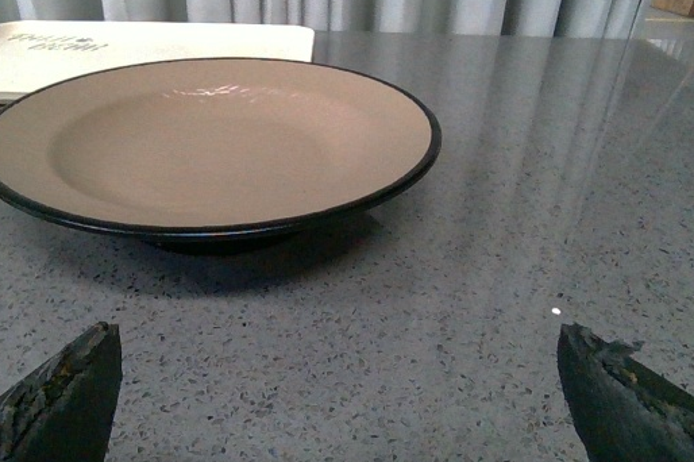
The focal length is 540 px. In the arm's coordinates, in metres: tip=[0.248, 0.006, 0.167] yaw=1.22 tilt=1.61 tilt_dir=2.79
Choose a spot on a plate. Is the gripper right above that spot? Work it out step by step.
Plate: at (211, 137)
Where the gripper would land: below the image
Gap right in the image ≈ -0.054 m
Gap up in the image ≈ 0.231 m
Image right, in the arm's axes = (cos(yaw), sin(yaw)) = (cos(1.22), sin(1.22)) = (0.344, 0.939)
Image up, in the arm's axes = (-sin(yaw), cos(yaw)) = (-0.939, 0.344)
Move = gap right * image right + gap up * image up = -0.054 * (0.344, 0.939) + 0.231 * (-0.939, 0.344) = (-0.235, 0.029) m
Target = tip + move = (0.248, 0.006) + (-0.235, 0.029) = (0.013, 0.035) m
Distance to move = sqrt((-0.235)^2 + 0.029^2) = 0.237 m
Lined up (within 0.02 m)? 0.237 >= 0.02, so no
